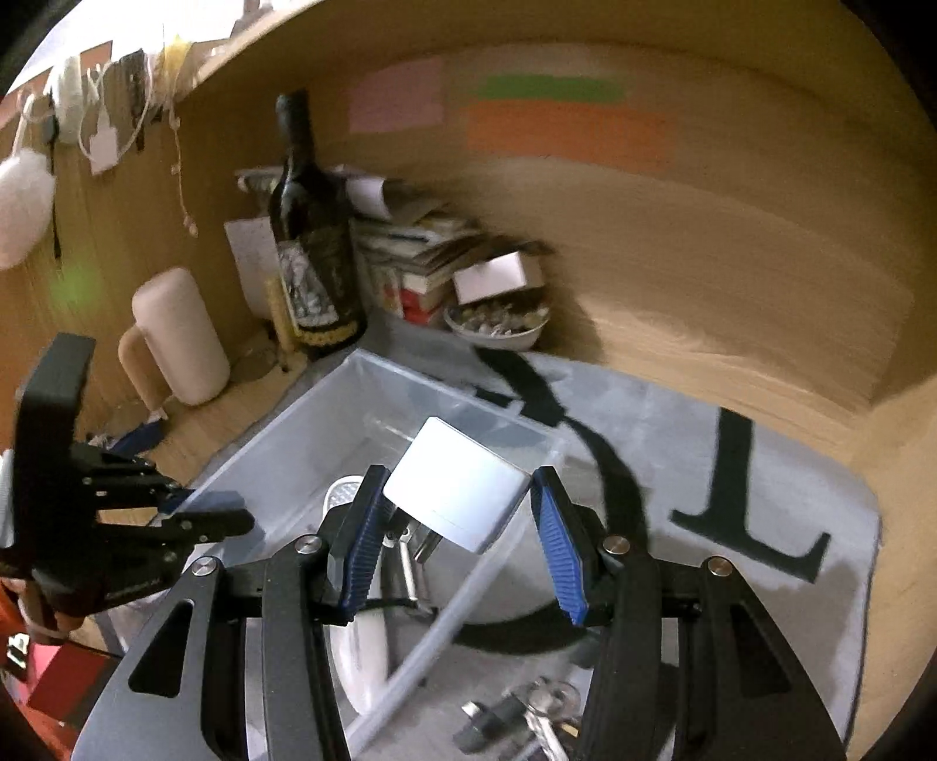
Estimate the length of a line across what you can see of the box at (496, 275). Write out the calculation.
Actual size ≈ 3.5 cm
Endpoints: (493, 258), (501, 293)
Size in the image = sqrt((501 - 493)^2 + (293 - 258)^2) = 36 px
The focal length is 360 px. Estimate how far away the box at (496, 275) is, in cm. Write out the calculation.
Distance = focal length * actual size / size in the image = 360 * 3.5 / 36 = 35.0 cm
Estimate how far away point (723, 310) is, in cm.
28.5
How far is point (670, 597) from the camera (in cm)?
6.1
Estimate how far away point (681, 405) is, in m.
0.301
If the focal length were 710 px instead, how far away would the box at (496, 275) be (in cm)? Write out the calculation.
Distance = focal length * actual size / size in the image = 710 * 3.5 / 36 = 69.0 cm
